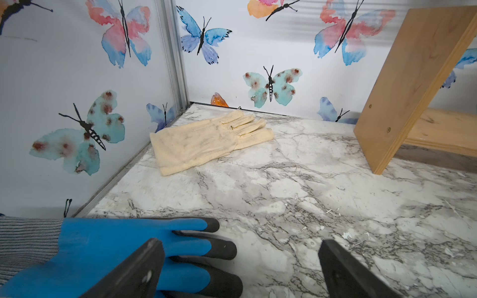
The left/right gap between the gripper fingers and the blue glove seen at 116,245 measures 126mm left.
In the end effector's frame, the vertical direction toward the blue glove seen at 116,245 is down.
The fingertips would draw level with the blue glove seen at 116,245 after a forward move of 49mm.
